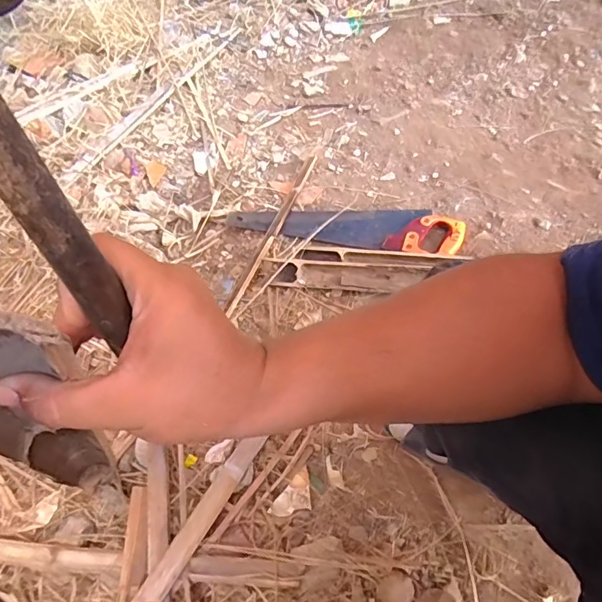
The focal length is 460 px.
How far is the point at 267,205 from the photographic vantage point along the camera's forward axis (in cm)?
109.4

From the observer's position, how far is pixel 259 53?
1.539 meters

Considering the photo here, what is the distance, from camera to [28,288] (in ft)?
3.212

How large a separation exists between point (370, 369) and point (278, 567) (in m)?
0.521

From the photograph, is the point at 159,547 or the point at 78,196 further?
the point at 78,196

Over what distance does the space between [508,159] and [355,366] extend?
1.089m

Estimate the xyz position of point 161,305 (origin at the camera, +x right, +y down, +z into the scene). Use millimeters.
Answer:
(-66, 2, 225)

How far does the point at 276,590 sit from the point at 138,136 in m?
1.135

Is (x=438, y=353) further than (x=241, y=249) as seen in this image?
No

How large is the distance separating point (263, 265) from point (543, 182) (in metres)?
0.713

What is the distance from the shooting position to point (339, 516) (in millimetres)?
737

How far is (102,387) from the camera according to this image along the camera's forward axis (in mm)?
221

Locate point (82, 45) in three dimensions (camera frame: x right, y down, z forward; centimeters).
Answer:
(-74.8, -87.7, 155.8)

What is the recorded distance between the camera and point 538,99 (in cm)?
130.8

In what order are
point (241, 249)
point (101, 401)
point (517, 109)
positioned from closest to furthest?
point (101, 401) < point (241, 249) < point (517, 109)

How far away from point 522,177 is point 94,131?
3.753 ft

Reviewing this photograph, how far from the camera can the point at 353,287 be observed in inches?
36.58

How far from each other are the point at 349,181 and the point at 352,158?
91 millimetres

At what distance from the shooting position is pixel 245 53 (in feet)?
5.073

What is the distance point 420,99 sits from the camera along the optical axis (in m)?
1.326

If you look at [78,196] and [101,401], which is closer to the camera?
[101,401]

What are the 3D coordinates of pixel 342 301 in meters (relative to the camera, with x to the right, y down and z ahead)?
(0.085, -0.001, 0.939)

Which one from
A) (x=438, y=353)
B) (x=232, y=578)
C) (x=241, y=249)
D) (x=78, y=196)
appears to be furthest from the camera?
(x=78, y=196)
